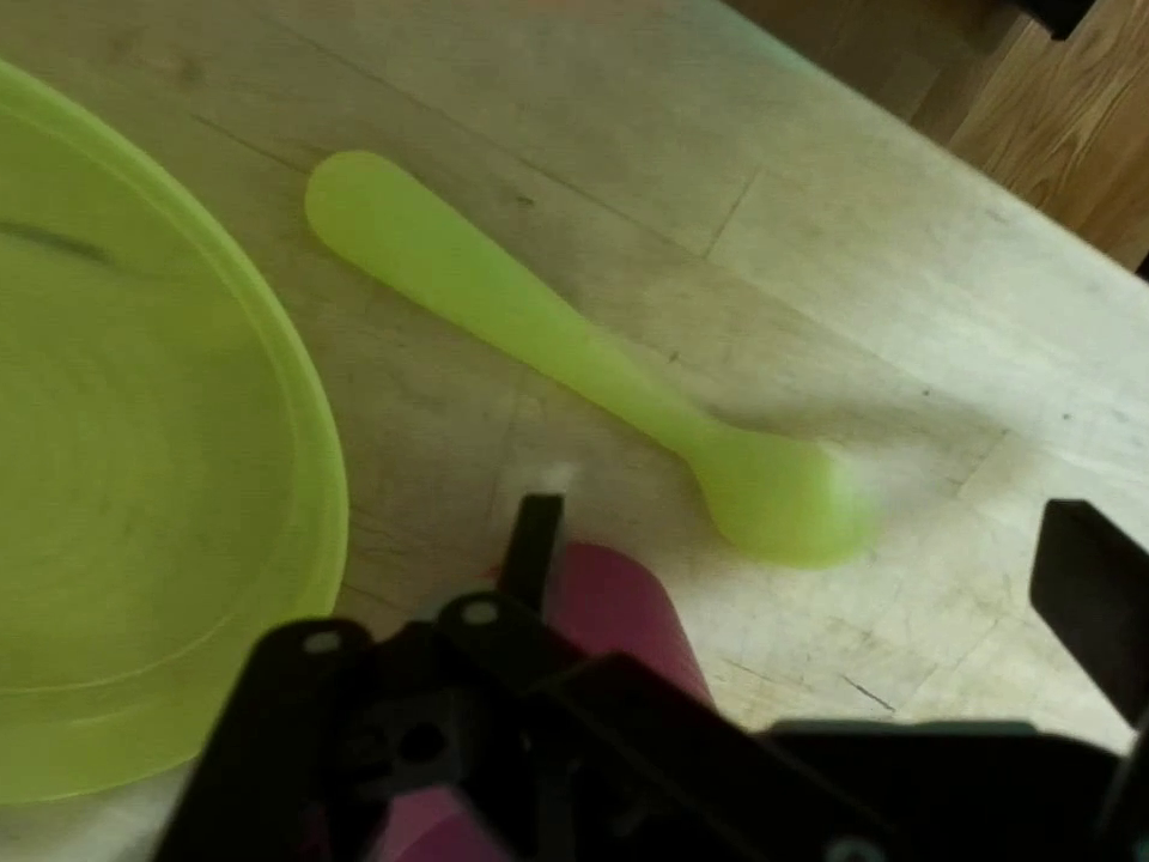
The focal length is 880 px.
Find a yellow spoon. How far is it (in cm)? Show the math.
Position in the image: (791, 507)
Endpoints: (308, 185), (859, 550)
Apparent span = √((859 - 308)² + (550 - 185)²) = 661 px
Actual span ≈ 15.7 cm
Depth = focal length × actual span / apparent span = 880 × 15.7 / 661 = 20.9 cm
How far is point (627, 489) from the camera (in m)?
0.217
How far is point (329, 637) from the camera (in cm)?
10.7
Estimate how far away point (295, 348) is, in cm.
16.9
